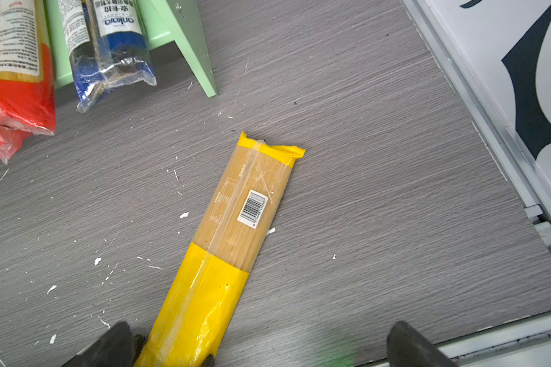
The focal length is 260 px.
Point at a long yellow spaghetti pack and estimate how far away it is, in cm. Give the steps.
Location: (205, 293)
Endpoints: (186, 252), (246, 280)
Span in pixels = sqrt((246 - 186)^2 + (280 - 252)^2) = 66 px
Physical span ≈ 8.0 cm
Distance = focal length * physical span / span in pixels = 260 * 8.0 / 66 = 31.5 cm
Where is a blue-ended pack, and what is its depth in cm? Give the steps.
Location: (103, 28)
Endpoints: (63, 30), (138, 17)
Span in pixels = sqrt((138 - 63)^2 + (30 - 17)^2) = 76 px
Physical span ≈ 7.3 cm
Distance = focal length * physical span / span in pixels = 260 * 7.3 / 76 = 25.0 cm
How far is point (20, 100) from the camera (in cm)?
24.5
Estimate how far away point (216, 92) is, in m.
0.381
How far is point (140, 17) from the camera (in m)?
0.283
